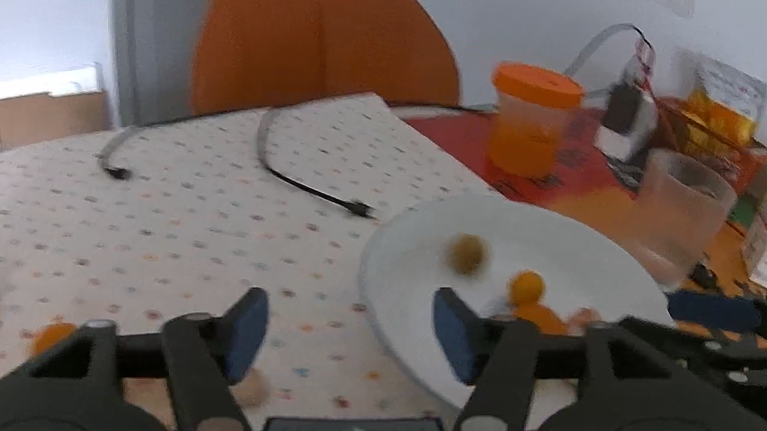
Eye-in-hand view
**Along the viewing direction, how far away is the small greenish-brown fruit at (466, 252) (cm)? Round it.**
29 cm.

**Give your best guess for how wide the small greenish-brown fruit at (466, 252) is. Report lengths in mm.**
26 mm.

